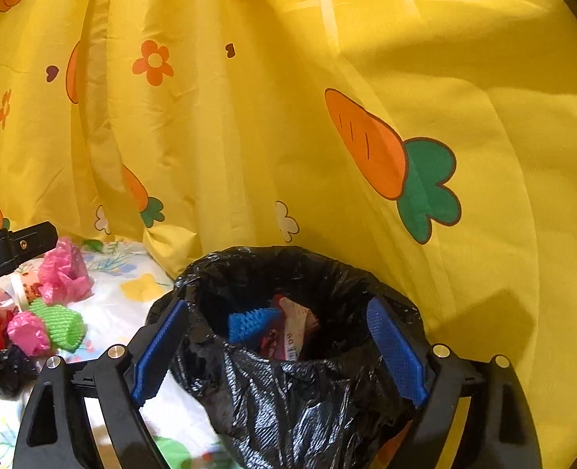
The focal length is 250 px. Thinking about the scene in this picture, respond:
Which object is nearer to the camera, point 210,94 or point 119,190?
point 210,94

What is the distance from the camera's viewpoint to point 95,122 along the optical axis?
0.347m

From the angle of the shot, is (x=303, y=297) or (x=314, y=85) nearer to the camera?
(x=314, y=85)

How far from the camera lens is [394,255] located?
0.232m

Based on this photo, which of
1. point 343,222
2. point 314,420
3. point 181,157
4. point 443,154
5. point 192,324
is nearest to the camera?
point 443,154

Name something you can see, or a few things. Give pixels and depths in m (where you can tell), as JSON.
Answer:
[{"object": "small crumpled black bag", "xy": [7, 368]}, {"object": "black trash bag", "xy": [298, 406], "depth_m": 0.141}]

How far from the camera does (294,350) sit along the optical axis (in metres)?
0.282

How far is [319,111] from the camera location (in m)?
0.265

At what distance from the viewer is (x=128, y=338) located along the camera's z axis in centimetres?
24.0

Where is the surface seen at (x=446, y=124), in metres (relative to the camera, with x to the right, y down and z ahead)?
(0.072, -0.049, 0.086)

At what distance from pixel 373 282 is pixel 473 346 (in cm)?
16.5

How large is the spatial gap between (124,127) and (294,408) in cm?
43.9

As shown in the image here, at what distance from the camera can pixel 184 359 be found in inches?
8.19

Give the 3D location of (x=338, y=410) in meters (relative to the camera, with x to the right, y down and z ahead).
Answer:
(0.038, 0.125, 0.140)

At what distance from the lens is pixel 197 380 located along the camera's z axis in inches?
7.49

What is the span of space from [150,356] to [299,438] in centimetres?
12.3

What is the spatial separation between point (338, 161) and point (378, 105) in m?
0.181

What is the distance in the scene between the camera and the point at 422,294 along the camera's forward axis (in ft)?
0.593
